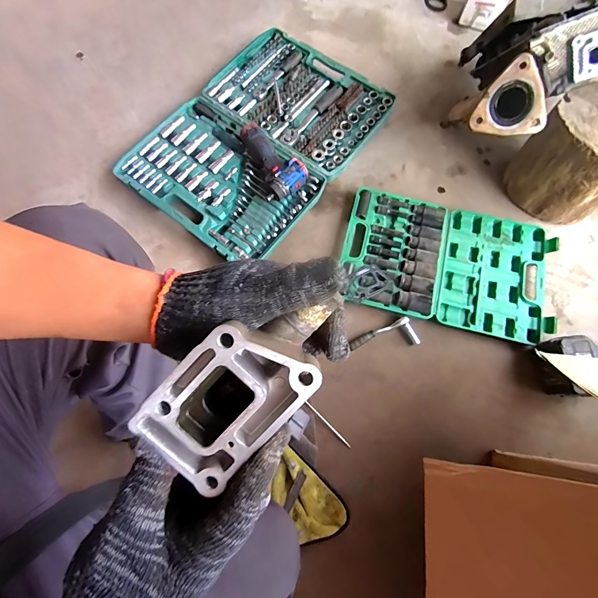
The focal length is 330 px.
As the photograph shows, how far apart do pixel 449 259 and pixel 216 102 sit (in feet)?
2.403

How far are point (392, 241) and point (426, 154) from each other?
0.301m

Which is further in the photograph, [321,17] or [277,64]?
[321,17]

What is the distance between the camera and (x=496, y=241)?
79.1 centimetres

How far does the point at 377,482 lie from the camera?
659 millimetres

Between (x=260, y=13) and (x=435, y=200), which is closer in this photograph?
(x=435, y=200)

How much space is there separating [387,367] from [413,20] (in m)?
1.123

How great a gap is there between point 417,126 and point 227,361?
0.966 m

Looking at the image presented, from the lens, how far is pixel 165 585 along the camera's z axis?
0.185m

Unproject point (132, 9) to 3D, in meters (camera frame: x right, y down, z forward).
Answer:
(-0.530, -0.920, 1.043)

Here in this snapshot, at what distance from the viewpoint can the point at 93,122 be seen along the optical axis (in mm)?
913

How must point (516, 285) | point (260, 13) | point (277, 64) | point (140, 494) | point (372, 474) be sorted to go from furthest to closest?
point (260, 13), point (277, 64), point (516, 285), point (372, 474), point (140, 494)

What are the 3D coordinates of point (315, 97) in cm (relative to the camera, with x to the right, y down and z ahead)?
(4.4, -55.2, 89.8)

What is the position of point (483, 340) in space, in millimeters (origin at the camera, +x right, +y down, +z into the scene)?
(418, 93, 744)

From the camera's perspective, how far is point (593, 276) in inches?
30.93

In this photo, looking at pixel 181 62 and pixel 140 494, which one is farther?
pixel 181 62

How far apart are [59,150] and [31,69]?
0.391m

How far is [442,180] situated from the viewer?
869 mm

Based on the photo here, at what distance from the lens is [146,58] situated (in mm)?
1006

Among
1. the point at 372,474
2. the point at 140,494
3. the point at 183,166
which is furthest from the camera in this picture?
the point at 183,166

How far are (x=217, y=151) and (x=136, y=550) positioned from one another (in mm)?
851

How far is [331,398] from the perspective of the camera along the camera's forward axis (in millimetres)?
701

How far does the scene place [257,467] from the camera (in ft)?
0.641
